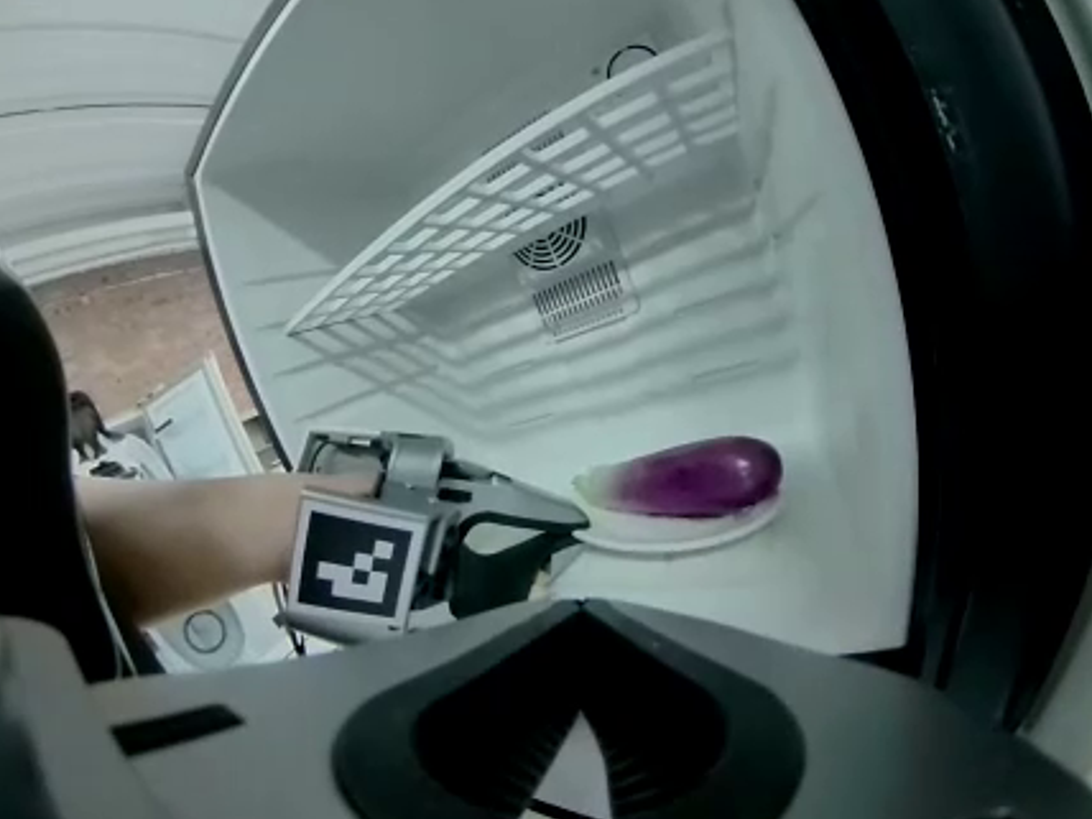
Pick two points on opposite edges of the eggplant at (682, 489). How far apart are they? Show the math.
Real size: about 4.7 cm
Endpoints: (672, 450), (689, 517)
Size in pixels = sqrt((689 - 672)^2 + (517 - 450)^2) = 69 px
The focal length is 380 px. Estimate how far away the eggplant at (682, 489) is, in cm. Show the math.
Depth = focal length * real size / size in pixels = 380 * 4.7 / 69 = 25.9 cm
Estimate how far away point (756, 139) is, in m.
0.17
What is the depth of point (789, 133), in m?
0.11
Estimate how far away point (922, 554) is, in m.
0.11
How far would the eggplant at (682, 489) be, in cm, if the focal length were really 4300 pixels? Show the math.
Depth = focal length * real size / size in pixels = 4300 * 4.7 / 69 = 292.9 cm
